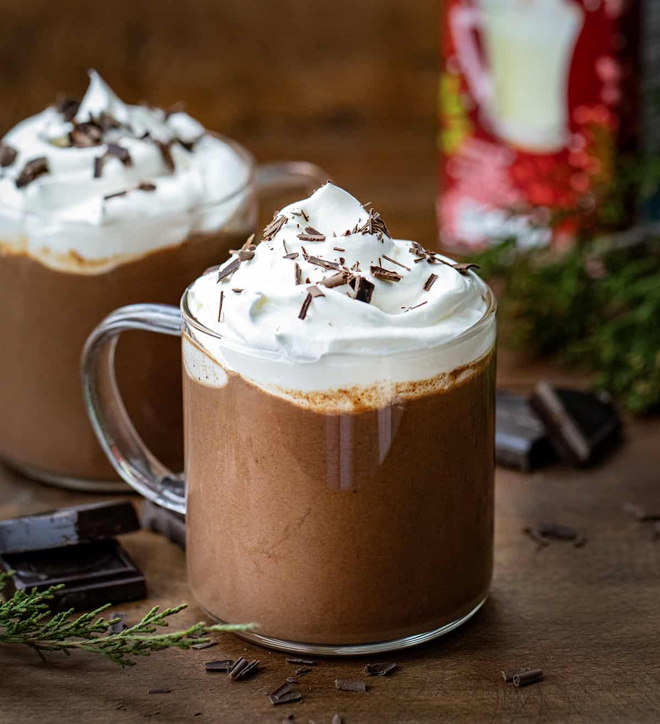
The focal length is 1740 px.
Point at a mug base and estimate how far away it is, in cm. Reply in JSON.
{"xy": [355, 648], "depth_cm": 45.9}
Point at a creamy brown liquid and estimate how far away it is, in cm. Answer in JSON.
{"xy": [340, 510], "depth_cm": 44.5}
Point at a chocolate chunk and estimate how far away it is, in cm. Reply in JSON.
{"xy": [576, 423], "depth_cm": 57.8}
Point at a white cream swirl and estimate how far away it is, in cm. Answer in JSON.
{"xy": [337, 309], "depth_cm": 42.9}
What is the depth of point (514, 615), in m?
0.49
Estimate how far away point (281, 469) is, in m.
0.44
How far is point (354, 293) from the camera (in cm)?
43.4
